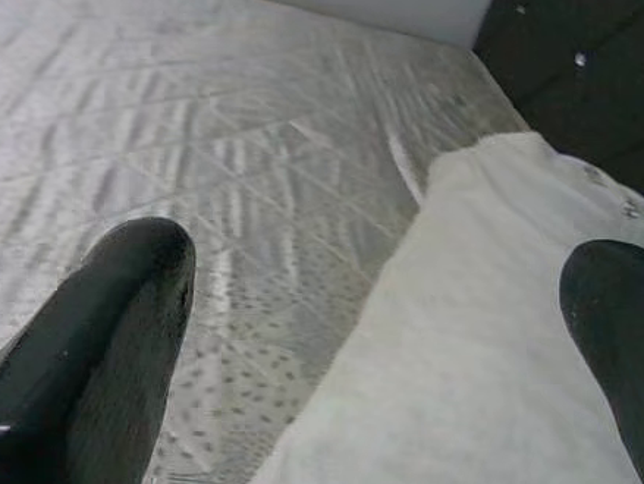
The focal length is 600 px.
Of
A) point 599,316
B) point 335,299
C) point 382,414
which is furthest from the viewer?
point 335,299

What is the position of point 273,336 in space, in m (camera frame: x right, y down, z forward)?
(-0.044, 0.088, 0.561)

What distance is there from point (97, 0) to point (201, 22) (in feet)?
0.587

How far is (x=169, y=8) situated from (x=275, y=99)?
0.338 metres

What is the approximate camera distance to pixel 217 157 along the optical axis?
30.08 inches

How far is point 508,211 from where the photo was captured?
22.07 inches

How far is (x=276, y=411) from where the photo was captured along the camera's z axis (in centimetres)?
49.8

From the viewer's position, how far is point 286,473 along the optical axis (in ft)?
1.229

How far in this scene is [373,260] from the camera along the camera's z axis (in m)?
0.693

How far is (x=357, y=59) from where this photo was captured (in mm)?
1156

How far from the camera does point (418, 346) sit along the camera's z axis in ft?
1.397

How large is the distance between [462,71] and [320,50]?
330mm

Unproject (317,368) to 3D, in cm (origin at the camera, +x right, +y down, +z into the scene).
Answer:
(-0.3, 11.5, 54.6)

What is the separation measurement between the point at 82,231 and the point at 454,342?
38.2cm

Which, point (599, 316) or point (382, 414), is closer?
point (599, 316)

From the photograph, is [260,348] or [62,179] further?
[62,179]

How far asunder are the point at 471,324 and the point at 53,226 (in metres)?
0.410

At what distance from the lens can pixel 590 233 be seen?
0.556 meters

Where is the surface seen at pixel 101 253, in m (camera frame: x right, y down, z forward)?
(-0.031, 0.002, 0.087)

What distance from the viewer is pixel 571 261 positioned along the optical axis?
102mm

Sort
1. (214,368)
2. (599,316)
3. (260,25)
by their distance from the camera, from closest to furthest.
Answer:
1. (599,316)
2. (214,368)
3. (260,25)

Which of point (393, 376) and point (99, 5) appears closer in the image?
point (393, 376)

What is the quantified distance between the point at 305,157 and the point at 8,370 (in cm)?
77.4
